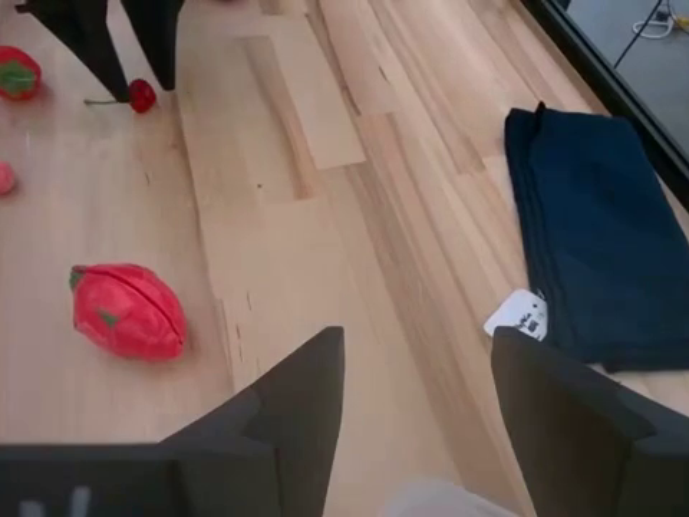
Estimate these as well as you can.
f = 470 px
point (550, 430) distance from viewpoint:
7.6 cm
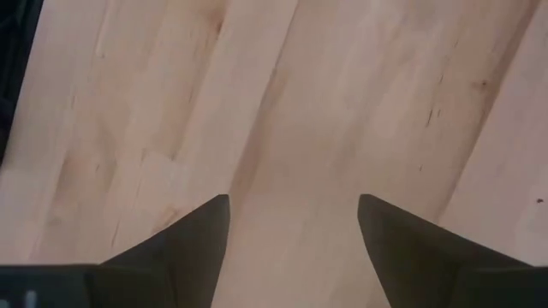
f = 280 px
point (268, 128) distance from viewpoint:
19.2 cm
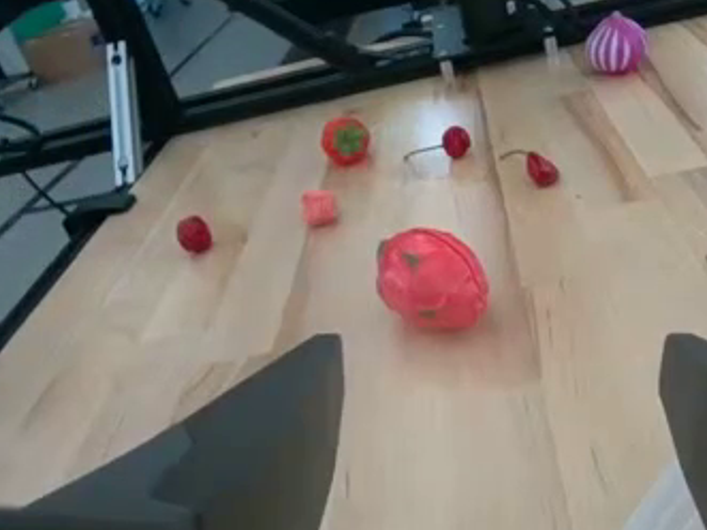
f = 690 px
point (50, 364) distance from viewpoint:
44.5 cm
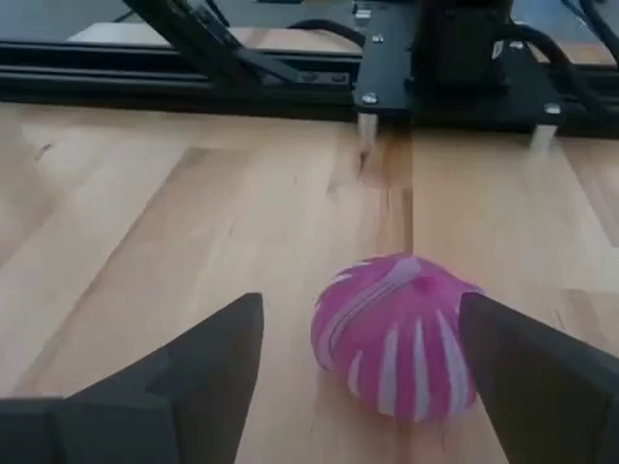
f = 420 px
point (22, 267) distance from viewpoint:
19.1 cm
